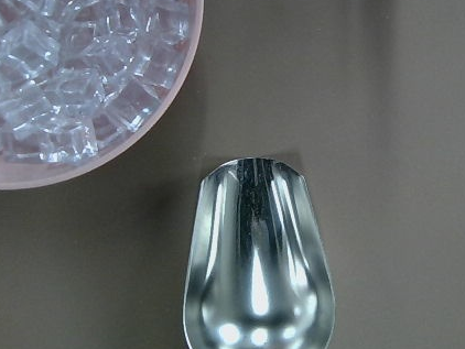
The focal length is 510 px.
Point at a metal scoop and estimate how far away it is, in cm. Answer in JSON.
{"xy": [258, 297], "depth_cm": 33.5}
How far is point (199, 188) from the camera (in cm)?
36.3
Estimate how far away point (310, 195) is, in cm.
37.0
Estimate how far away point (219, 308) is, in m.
0.330
